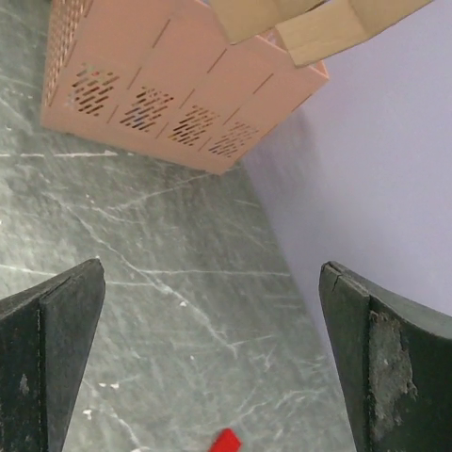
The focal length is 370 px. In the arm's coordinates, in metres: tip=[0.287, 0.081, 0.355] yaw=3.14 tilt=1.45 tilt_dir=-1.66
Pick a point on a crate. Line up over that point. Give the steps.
Crate: at (146, 77)
Where the gripper would land: (33, 375)
Gap right in the picture ≈ 0.020 m
Gap up in the picture ≈ 0.348 m
Picture right, in the arm's axes = (cos(yaw), sin(yaw)) = (cos(3.14), sin(3.14)) = (-1.000, 0.002)
Picture up, in the arm's axes = (-sin(yaw), cos(yaw)) = (-0.002, -1.000)
Move = gap right × picture right + gap up × picture up = 0.020 × (-1.000, 0.002) + 0.348 × (-0.002, -1.000) = (-0.021, -0.348) m
New position = tip + move = (0.287, 0.081) + (-0.021, -0.348) = (0.266, -0.267) m
Distance to move = √((-0.021)² + (-0.348)²) = 0.349 m
Already lined up (within 0.02 m)? 0.349 ≥ 0.02, so no
